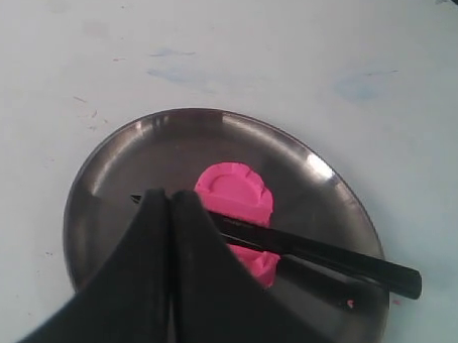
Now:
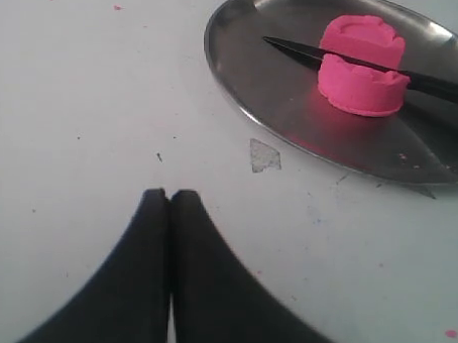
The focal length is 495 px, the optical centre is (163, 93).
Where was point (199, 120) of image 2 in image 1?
out of view
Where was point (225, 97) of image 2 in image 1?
hidden
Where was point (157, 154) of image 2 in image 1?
out of view
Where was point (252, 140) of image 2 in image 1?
out of view
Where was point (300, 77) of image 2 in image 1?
hidden
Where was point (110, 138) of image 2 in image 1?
out of view
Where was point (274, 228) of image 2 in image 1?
out of view
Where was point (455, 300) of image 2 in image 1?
out of view
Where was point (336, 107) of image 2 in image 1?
hidden
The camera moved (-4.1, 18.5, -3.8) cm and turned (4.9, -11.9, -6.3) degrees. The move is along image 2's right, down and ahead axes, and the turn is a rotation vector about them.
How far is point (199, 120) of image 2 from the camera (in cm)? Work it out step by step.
Same point in image 1: out of view, so can't triangulate
Depth by eye ≈ 34.7 cm
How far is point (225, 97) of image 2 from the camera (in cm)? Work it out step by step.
Same point in image 1: hidden, so can't triangulate
Depth by eye ≈ 37.1 cm
